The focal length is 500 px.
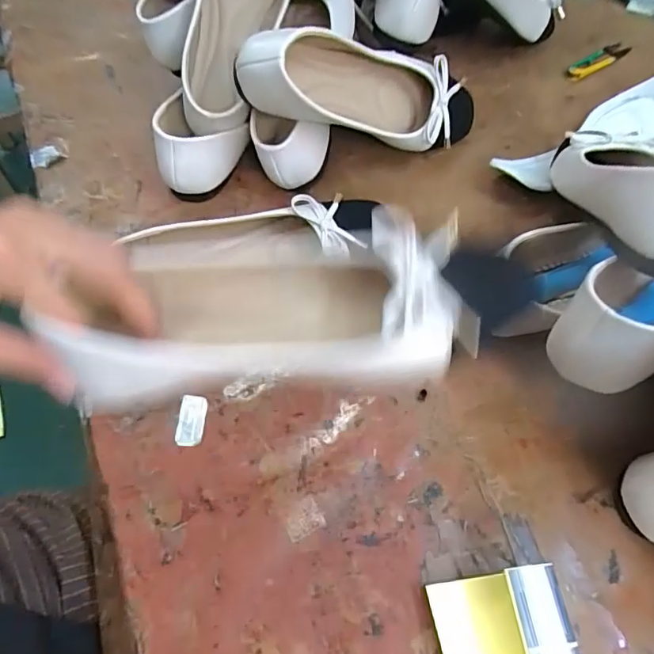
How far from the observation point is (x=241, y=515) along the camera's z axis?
349 mm

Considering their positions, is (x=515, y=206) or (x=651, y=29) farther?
(x=651, y=29)

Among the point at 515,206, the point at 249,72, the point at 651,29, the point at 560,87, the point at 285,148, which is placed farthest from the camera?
the point at 651,29

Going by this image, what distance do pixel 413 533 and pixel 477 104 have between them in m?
0.44

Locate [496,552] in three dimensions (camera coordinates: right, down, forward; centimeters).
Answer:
(11.5, 15.3, 33.8)

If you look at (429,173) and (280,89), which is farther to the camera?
(429,173)

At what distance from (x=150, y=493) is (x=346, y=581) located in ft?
0.49

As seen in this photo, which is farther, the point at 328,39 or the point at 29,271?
the point at 328,39

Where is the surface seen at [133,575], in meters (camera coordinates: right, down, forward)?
(-0.129, 0.165, 0.331)

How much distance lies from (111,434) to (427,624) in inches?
10.13

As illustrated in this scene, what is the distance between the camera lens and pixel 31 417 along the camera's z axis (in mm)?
1096

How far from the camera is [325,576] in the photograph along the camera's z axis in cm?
33.2

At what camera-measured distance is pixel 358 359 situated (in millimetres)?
230

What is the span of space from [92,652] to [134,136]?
46.9 cm

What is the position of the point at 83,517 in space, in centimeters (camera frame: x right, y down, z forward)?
(-20.9, 16.4, 42.8)

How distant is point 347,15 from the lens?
1.693ft

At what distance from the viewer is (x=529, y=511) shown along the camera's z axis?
351 mm

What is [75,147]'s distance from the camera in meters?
0.53

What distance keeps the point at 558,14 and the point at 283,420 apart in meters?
0.55

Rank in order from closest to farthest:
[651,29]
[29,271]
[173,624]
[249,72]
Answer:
[29,271] < [173,624] < [249,72] < [651,29]

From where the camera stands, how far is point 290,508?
13.82 inches

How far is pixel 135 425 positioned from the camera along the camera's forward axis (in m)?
0.38

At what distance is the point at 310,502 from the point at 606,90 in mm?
556
